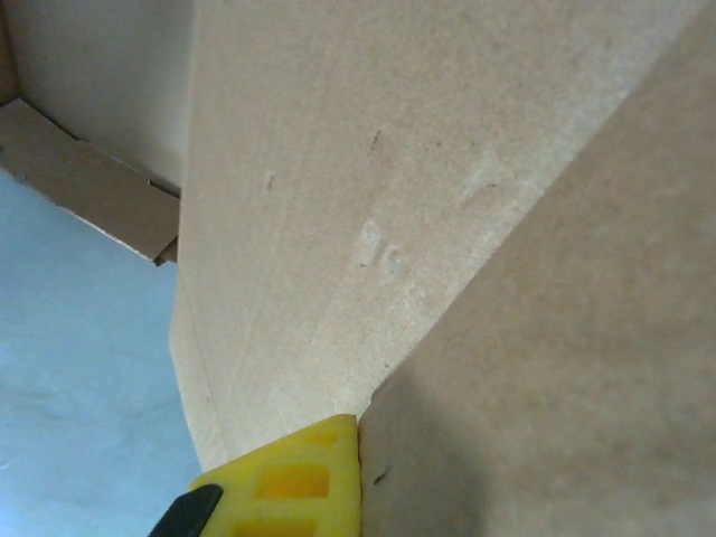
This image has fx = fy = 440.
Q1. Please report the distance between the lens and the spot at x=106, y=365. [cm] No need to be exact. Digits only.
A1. 31

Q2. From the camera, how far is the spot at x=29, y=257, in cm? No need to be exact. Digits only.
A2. 30

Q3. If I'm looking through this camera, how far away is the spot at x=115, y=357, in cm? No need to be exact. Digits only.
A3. 31

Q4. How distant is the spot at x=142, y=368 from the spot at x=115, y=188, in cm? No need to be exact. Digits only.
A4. 13

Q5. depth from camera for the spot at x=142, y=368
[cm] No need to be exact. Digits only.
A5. 31

